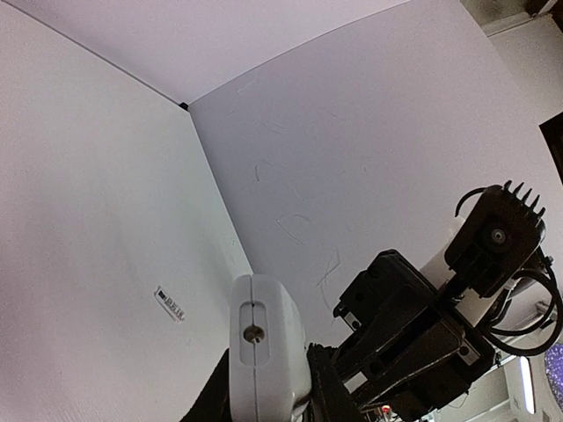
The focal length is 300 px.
Question: does the spot at <485, 24> sit further than 30 inches away from the lens
Answer: Yes.

Question: Which is closer to the camera if you compare the spot at <344, 36> and the spot at <213, 238>? Use a full sentence.
Answer: Of the spot at <344, 36> and the spot at <213, 238>, the one in front from the camera's view is the spot at <213, 238>.

Question: What's the distance from my viewpoint to the spot at <337, 94>, in inches? Use a full sentence.
Answer: From the lens, the spot at <337, 94> is about 31.0 inches away.

